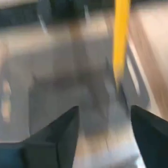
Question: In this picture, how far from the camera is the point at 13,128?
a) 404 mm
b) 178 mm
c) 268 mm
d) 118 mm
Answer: c

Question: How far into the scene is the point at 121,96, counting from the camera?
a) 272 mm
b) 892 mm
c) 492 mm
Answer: a

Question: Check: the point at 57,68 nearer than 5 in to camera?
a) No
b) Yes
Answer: a

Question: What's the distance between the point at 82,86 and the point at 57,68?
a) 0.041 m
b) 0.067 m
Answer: b

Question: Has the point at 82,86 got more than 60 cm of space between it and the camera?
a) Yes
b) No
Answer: b

